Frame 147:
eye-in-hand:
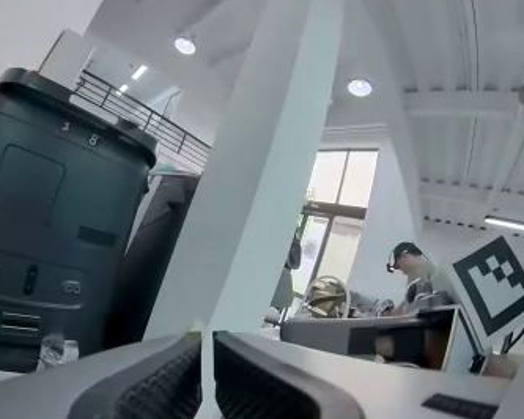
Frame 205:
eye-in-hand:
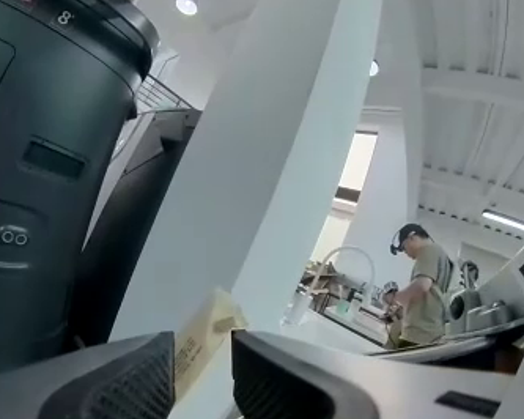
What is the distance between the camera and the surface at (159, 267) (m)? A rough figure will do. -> ~0.4 metres
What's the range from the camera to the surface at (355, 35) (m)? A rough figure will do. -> ~0.4 metres
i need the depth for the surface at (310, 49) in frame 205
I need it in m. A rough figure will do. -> ~0.3 metres
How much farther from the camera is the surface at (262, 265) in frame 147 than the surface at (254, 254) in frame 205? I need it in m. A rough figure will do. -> 0.3 metres
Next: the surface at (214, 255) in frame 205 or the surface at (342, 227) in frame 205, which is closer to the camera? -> The surface at (214, 255) in frame 205
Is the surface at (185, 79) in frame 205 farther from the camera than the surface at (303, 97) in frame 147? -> Yes
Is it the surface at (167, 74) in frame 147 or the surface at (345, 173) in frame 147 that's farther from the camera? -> The surface at (345, 173) in frame 147
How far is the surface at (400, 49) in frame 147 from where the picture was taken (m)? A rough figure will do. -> ~1.6 metres
